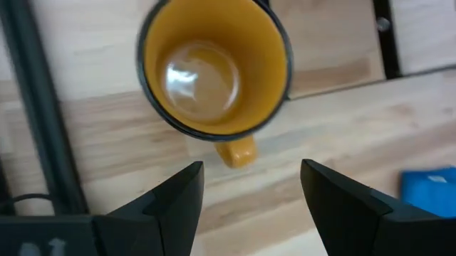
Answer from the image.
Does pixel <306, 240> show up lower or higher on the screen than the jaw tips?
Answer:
lower
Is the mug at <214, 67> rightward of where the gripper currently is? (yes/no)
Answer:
no
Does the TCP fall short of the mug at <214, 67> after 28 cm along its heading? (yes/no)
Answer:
no
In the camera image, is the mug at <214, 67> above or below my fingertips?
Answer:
above
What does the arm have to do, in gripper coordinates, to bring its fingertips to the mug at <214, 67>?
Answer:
2.7 cm to the left; 3.4 cm up; 15.6 cm forward
